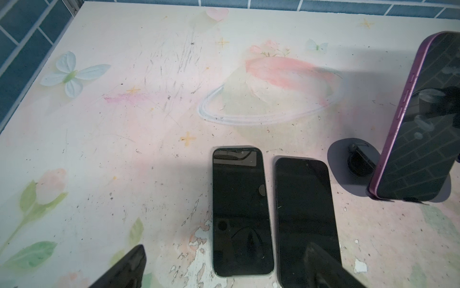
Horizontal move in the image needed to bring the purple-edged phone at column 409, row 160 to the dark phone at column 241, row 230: left.
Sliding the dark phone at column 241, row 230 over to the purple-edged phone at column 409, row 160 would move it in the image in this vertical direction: up.
